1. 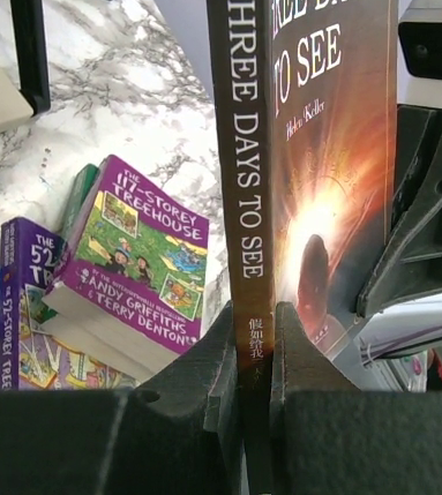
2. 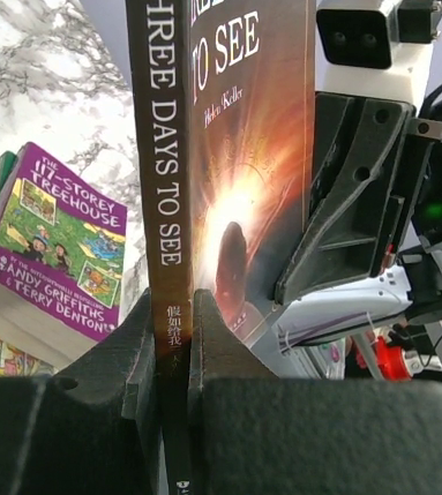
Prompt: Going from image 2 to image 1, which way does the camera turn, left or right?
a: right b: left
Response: b

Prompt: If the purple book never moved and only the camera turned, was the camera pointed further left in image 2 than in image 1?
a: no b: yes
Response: a

